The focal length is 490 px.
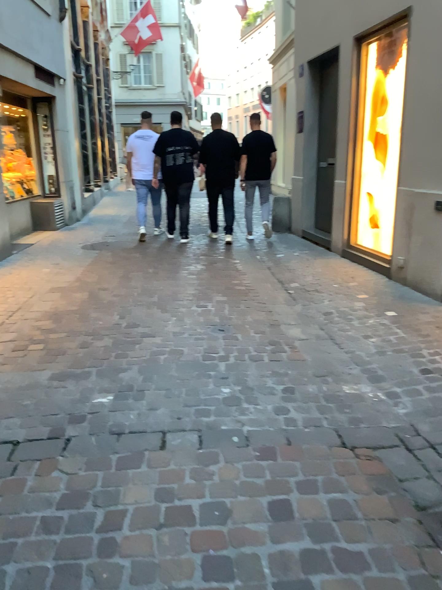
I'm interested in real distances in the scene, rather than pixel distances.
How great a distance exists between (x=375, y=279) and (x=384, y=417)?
2598 mm

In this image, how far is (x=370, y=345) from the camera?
10.6 ft

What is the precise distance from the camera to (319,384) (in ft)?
8.97

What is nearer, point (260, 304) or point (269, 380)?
point (269, 380)

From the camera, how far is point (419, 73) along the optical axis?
13.3 ft

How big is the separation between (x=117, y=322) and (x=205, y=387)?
1295 mm

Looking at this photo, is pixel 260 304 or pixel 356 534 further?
pixel 260 304

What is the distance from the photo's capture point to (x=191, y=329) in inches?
142

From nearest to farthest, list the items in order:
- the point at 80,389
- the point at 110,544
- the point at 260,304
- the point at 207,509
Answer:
the point at 110,544 → the point at 207,509 → the point at 80,389 → the point at 260,304

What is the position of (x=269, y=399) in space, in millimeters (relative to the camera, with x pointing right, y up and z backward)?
(259, -579, -2590)

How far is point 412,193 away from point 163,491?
3.39 meters

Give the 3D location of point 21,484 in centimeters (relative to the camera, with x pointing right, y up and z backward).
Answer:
(-78, -77, -193)

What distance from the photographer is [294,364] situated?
9.88 ft

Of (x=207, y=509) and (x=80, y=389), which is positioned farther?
(x=80, y=389)

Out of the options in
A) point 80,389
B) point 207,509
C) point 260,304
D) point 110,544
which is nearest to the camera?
point 110,544

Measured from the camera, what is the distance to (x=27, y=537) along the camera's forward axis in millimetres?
1646

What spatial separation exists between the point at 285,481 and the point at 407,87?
3.59 meters

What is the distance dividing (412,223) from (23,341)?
10.7ft

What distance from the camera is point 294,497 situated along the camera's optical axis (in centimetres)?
181

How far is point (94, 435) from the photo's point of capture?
225 cm

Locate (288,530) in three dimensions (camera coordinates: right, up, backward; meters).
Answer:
(0.23, -0.81, -1.66)

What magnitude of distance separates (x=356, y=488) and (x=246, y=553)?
1.75 ft

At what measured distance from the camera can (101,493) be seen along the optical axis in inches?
72.9
